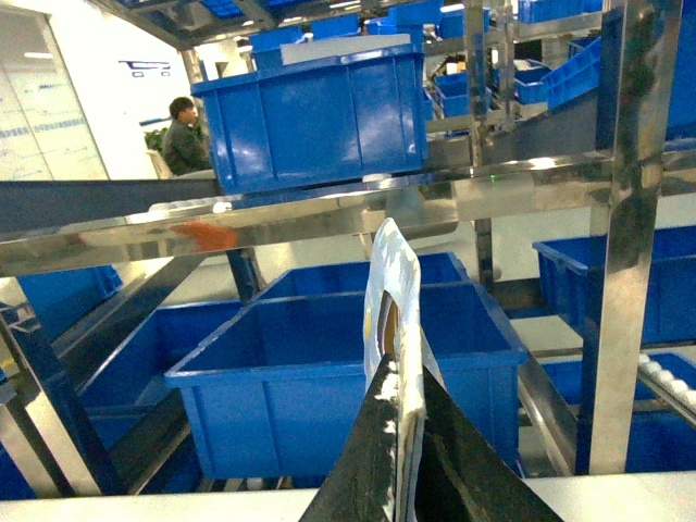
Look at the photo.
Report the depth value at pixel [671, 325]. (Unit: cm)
Around 86.7 cm
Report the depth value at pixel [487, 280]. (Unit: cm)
Around 114.1 cm
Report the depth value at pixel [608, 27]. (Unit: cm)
Around 32.4 cm
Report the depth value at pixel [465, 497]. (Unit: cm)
Around 6.1 cm
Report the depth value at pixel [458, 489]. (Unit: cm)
Around 6.3 cm
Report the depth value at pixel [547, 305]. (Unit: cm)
Around 113.7 cm
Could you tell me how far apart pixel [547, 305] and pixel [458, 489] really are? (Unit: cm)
Around 117.6 cm
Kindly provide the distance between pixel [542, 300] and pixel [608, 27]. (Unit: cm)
Around 91.8 cm
